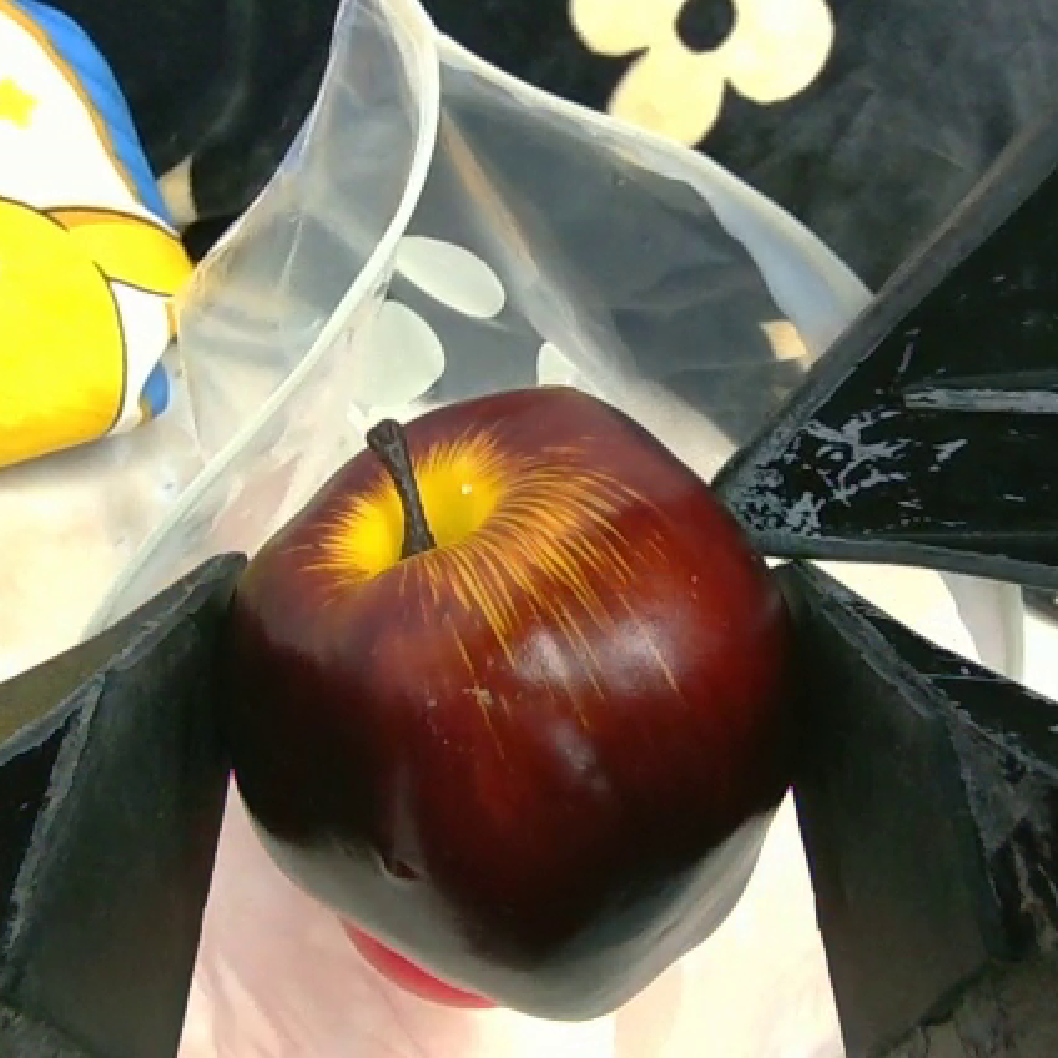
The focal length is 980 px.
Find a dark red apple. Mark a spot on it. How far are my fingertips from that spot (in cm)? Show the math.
Where the fingertips would meet: pixel (515, 586), depth ≈ 14.9 cm
Dark red apple: pixel (510, 645), depth ≈ 10.3 cm
Forward = object depth - fingertip depth = 10.3 - 14.9 = -4.6 cm
Right of the fingertips ≈ -0.1 cm
Down from the fingertips ≈ 0.0 cm
Distance = sqrt(forward^2 + right^2 + down^2) = sqrt((-4.6)^2 + (-0.1)^2 + 0.0^2) = 4.6 cm
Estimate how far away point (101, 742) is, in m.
0.082
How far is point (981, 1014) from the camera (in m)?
0.060
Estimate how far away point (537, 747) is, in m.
0.099
